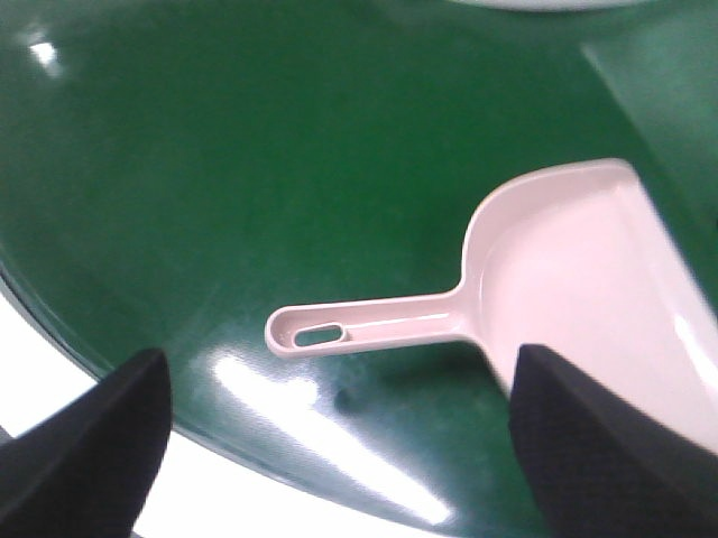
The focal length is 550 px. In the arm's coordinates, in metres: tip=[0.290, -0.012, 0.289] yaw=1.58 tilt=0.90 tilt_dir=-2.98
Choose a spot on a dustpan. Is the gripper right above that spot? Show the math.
Dustpan: at (561, 281)
Where the gripper would land: (409, 495)
Offset right in the picture ≈ 0.119 m
Offset up in the picture ≈ 0.143 m
Picture right, in the arm's axes = (cos(yaw), sin(yaw)) = (cos(1.58), sin(1.58)) = (-0.009, 1.000)
Picture up, in the arm's axes = (-sin(yaw), cos(yaw)) = (-1.000, -0.009)
Move = offset right × picture right + offset up × picture up = 0.119 × (-0.009, 1.000) + 0.143 × (-1.000, -0.009) = (-0.144, 0.118) m
Target = tip + move = (0.290, -0.012) + (-0.144, 0.118) = (0.146, 0.106) m
Distance to move = √((-0.144)² + 0.118²) = 0.186 m
Lined up (within 0.02 m)? 0.186 ≥ 0.02, so no
